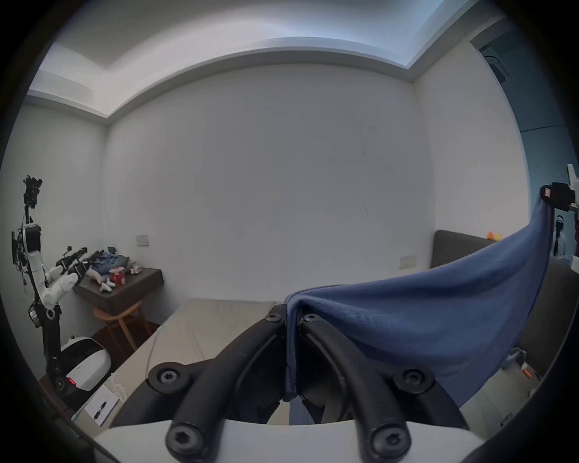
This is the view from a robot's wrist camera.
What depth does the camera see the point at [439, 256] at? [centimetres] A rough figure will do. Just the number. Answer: 98
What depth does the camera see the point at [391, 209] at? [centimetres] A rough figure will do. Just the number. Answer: 106
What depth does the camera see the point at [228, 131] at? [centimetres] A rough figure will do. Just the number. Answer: 100
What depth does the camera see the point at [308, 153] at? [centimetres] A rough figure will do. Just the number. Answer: 102
